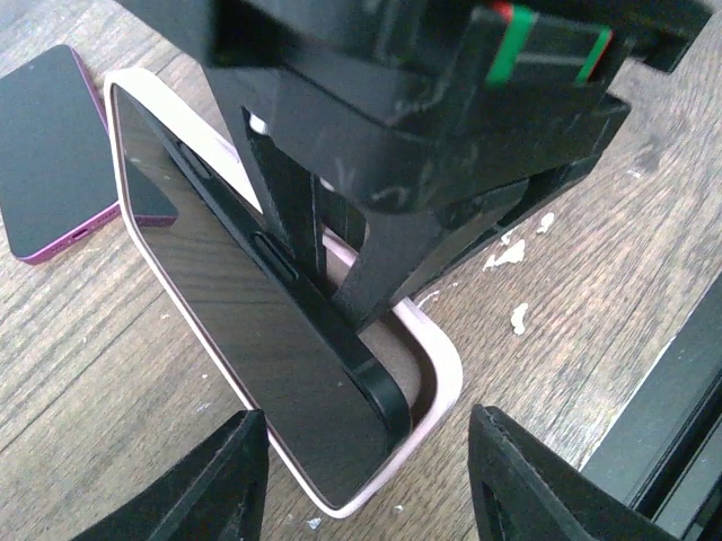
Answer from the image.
Input: How far does the phone seen at x=59, y=196 lie from the point of view of this shot? (Unit: centimetres)
Output: 23.3 centimeters
Input: In the gripper frame, what is the left/right and up/down move toward the phone seen at x=59, y=196? (Unit: centimetres)
Output: 16.4 centimeters to the left / 1.1 centimeters up
